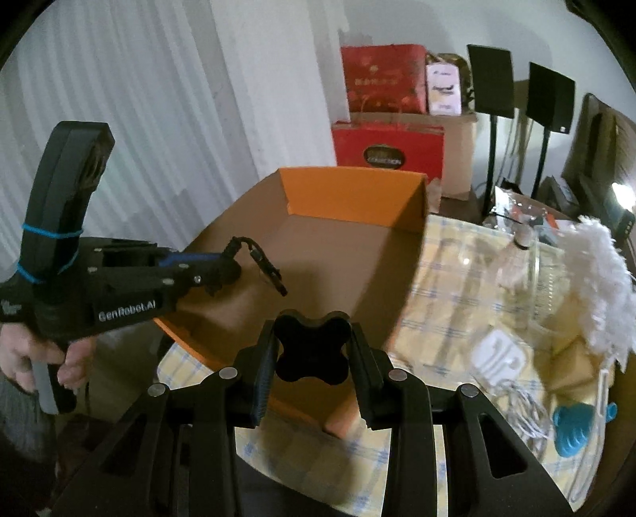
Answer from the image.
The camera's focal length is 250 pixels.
Along the viewing direction, how far away is the black cross-shaped knob @ 312,350? Measure in cm. Use a full sentence.
Seen from the camera, the black cross-shaped knob @ 312,350 lies at a depth of 10.6 centimeters.
distance from camera to the checked cloth @ 445,318? Measure in cm. Use a full sentence.
The checked cloth @ 445,318 appears at a camera distance of 24.2 centimeters.
Work out how far the spot at 458,168 is from the camera's viewpoint. Measure in cm. Use a full sentence.
The camera is separated from the spot at 458,168 by 59.5 centimeters.
distance from camera to the spot at 403,219? Measure in cm. Use a full sentence.
The spot at 403,219 appears at a camera distance of 33.4 centimeters.
Tell me the distance between the camera and the spot at 470,139. Measure in cm. Use a full sentence.
The spot at 470,139 appears at a camera distance of 51.4 centimeters.
How far away does the spot at 229,305 sit from the point where this was shot? Measure in cm. Use a full sentence.
The distance from the camera to the spot at 229,305 is 31.5 centimeters.
Can you tell how far the spot at 291,247 is from the camera? Measure in cm. Use a full sentence.
The camera sees the spot at 291,247 at a depth of 37.6 centimeters.
Let me know the depth of the spot at 136,226. Measure in cm. Use a full sentence.
The spot at 136,226 has a depth from the camera of 36.9 centimeters.
